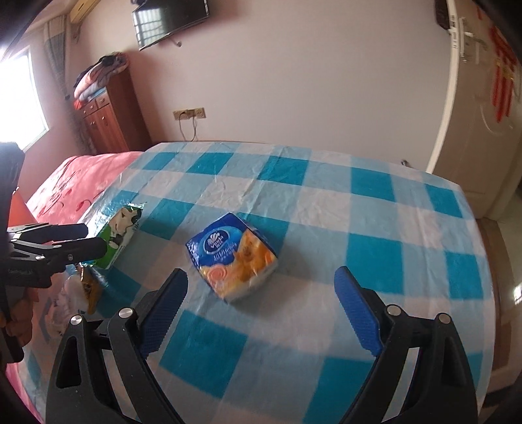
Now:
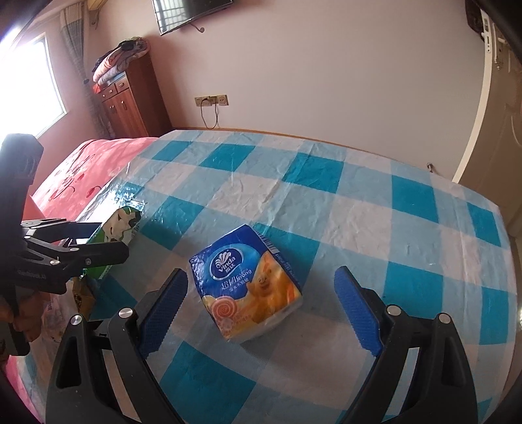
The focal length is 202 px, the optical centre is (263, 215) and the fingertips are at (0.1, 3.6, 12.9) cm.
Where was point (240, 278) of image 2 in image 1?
[228, 250]
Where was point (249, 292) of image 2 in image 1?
[235, 259]
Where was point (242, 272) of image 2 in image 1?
[229, 245]
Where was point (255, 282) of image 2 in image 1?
[240, 251]
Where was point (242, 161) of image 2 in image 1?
[223, 166]
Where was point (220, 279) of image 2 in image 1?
[212, 252]
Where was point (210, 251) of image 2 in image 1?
[203, 234]
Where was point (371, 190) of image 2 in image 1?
[332, 180]
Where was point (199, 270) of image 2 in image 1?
[194, 249]
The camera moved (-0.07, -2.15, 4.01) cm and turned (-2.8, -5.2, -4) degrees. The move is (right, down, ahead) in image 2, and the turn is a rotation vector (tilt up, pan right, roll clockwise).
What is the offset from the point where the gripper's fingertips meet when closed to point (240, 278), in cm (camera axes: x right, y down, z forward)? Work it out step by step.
Same point in image 1: (228, 250)
Lens distortion: small
Corrected for the turn = (228, 250) rotated by (2.8, 5.2, 4) degrees = (245, 238)
Parallax in y = 238 − 278 = -40 px
Pixels from centre = 238 − 215 = 23 px
Depth = (focal length × move down − pixels from centre × move ahead) / parallax = (202 × (-2.15) − 23 × 4.01) / (-40) = (-434.3 − 92.23) / (-40) = -526.53 / (-40) = 13.2 cm
Right of the camera ≈ -1.5 cm
Down from the camera ≈ 4.3 cm
From the fingertips = (right, down, depth) − fingertips = (-1.5, 4.3, 13.2) − (0.1, 3.6, 12.9) = (-1.6, 0.7, 0.3) cm
Between the fingers? yes
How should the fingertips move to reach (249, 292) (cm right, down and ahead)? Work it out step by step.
Same point in image 1: (235, 259)
Lens distortion: small
Corrected for the turn = (235, 259) rotated by (2.8, 5.2, 4) degrees = (251, 247)
Parallax in y = 247 − 292 = -45 px
Pixels from centre = 247 − 215 = 32 px
Depth = (focal length × move down − pixels from centre × move ahead) / parallax = (202 × (-2.15) − 32 × 4.01) / (-45) = (-434.3 − 128.32) / (-45) = -562.62 / (-45) = 12.5 cm
Right of the camera ≈ -0.9 cm
Down from the camera ≈ 5.0 cm
From the fingertips = (right, down, depth) − fingertips = (-0.9, 5.0, 12.5) − (0.1, 3.6, 12.9) = (-1.0, 1.4, -0.4) cm
Between the fingers? maybe
